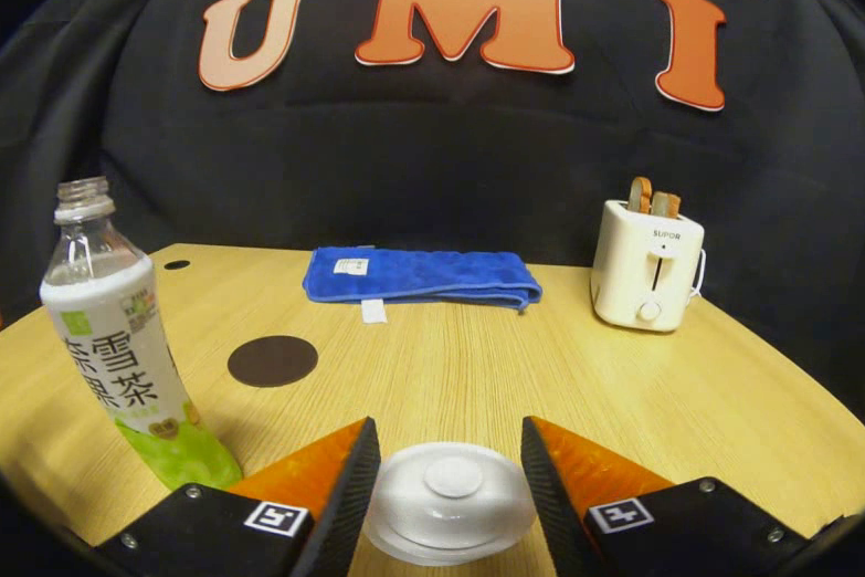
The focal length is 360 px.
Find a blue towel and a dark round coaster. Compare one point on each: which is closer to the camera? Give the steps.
Blue towel: pixel (483, 277), depth ≈ 57.1 cm
Dark round coaster: pixel (272, 360), depth ≈ 33.0 cm
Depths: 33.0 < 57.1
Closer to the camera: dark round coaster
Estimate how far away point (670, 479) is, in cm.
18.4
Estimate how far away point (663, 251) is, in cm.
40.6
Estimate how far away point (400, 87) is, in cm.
57.3
